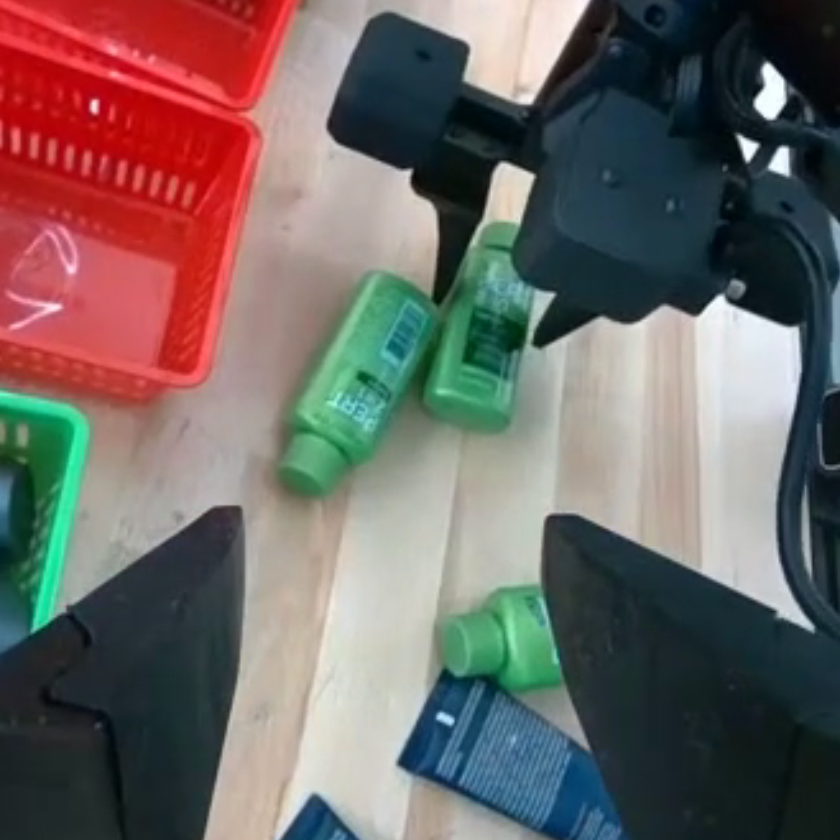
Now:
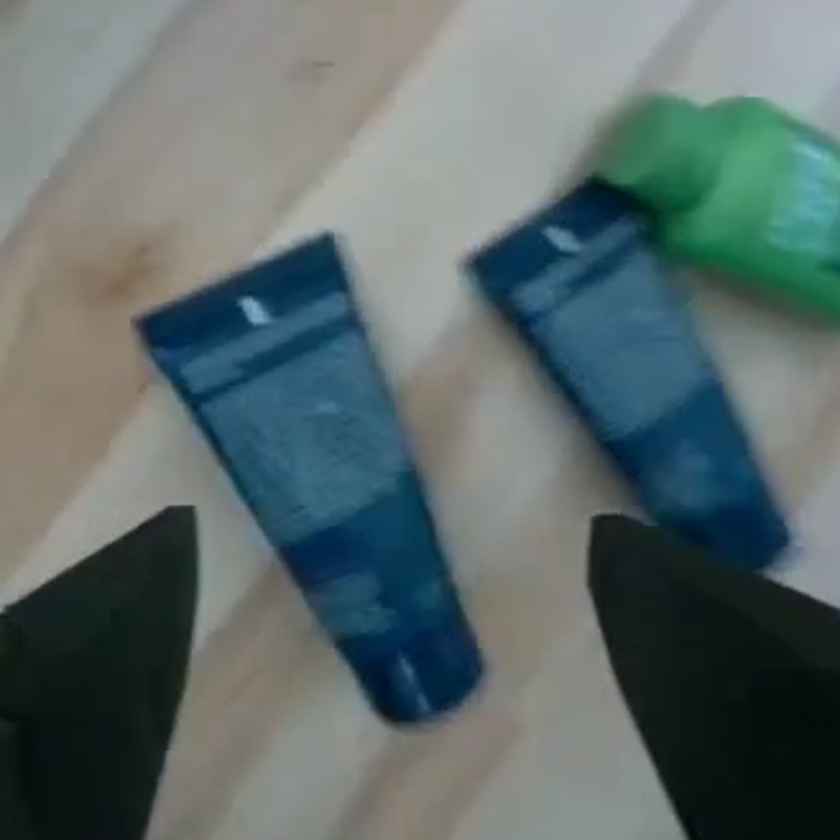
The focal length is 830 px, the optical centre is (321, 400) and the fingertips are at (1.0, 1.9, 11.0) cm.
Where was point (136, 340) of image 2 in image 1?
out of view
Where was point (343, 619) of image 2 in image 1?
out of view
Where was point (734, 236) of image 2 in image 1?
[539, 671]
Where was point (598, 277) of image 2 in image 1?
[477, 731]
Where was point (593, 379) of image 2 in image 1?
[507, 795]
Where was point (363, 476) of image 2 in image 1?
out of view
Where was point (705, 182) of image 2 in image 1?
[504, 655]
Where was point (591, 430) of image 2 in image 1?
[527, 826]
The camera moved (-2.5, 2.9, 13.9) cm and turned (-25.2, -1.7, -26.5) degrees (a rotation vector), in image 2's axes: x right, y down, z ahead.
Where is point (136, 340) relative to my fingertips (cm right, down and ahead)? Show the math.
Same point in image 1: out of view, so can't triangulate
Depth by eye ~ 17.0 cm
Right of the camera = (x - centre x) * depth / focal length = (136 - 321) * 17.0 / 830 = -3.8 cm
Down from the camera = (y - centre y) * depth / focal length = (340 - 400) * 17.0 / 830 = -1.2 cm
From the fingertips = (right, down, depth) - fingertips = (-3.8, -1.2, 17.0) - (1.0, 1.9, 11.0) = (-4.8, -3.1, 6.0) cm
Would closing now pinch that exact spot? no
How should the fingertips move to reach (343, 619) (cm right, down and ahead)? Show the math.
Same point in image 1: out of view, so can't triangulate
Depth by eye ~ 17.4 cm
Right of the camera = (x - centre x) * depth / focal length = (343 - 321) * 17.4 / 830 = 0.5 cm
Down from the camera = (y - centre y) * depth / focal length = (619 - 400) * 17.4 / 830 = 4.6 cm
From the fingertips = (right, down, depth) - fingertips = (0.5, 4.6, 17.4) - (1.0, 1.9, 11.0) = (-0.5, 2.7, 6.4) cm
Would closing now pinch that exact spot? no
